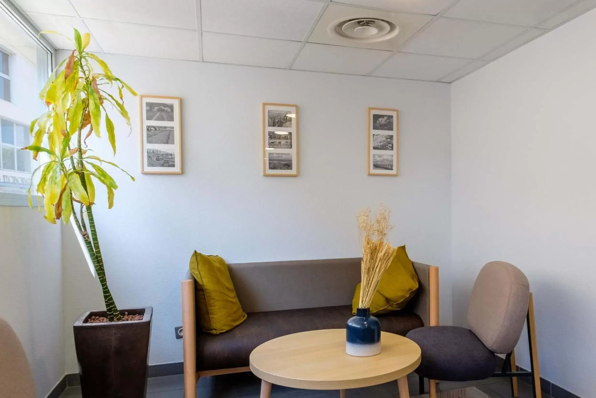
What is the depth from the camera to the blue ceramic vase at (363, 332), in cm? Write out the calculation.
Opposite edges: (363, 308), (363, 356)
Actual size parallel to the image plane ≈ 24.6 cm
Size in pixels = 356 - 308 = 48 px
Focal length ≈ 410 px
Distance = focal length · actual size / size in pixels = 410 · 24.6 / 48 = 210.1 cm
